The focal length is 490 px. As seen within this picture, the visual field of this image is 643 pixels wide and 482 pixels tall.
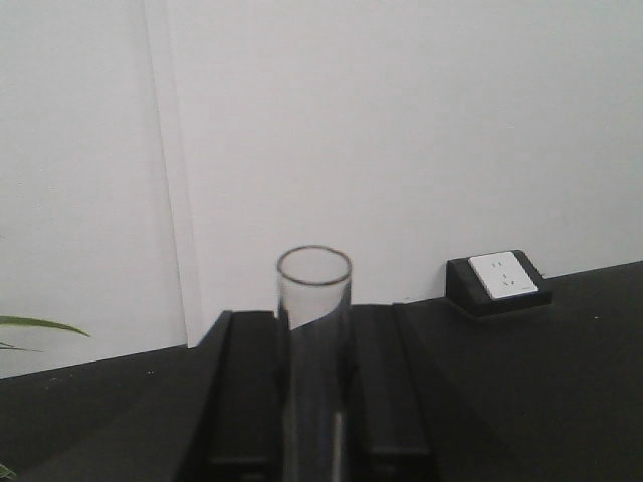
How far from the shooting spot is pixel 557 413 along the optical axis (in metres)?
0.573

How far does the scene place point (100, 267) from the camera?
68.5 cm

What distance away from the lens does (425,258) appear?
84.4cm

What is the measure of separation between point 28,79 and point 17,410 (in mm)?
404

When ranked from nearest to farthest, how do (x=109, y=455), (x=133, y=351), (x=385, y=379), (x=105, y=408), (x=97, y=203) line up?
(x=109, y=455) < (x=385, y=379) < (x=105, y=408) < (x=97, y=203) < (x=133, y=351)

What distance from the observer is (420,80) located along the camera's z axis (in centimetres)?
76.0

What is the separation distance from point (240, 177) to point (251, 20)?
211mm

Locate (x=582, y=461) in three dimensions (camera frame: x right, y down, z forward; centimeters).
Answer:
(27.2, 24.3, 50.1)

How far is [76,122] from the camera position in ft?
2.073

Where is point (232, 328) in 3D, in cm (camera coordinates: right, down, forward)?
(-1.7, 2.4, 11.1)

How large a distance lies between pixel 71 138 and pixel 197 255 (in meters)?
0.226

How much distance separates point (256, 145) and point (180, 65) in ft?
0.474

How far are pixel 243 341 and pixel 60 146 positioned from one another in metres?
0.618

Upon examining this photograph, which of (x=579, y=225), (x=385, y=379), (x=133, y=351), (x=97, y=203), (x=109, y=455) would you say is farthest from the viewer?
(x=579, y=225)

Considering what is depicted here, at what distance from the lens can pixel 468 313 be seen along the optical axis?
80.8 cm

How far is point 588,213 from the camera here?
0.924 metres

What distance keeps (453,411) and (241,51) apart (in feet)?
2.140

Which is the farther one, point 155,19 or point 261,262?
point 261,262

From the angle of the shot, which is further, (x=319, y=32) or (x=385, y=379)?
(x=319, y=32)

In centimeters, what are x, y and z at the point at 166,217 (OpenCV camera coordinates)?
(-20.0, -0.2, 69.4)

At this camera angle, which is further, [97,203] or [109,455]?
[97,203]

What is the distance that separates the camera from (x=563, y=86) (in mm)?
838

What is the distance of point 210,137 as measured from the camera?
2.252ft
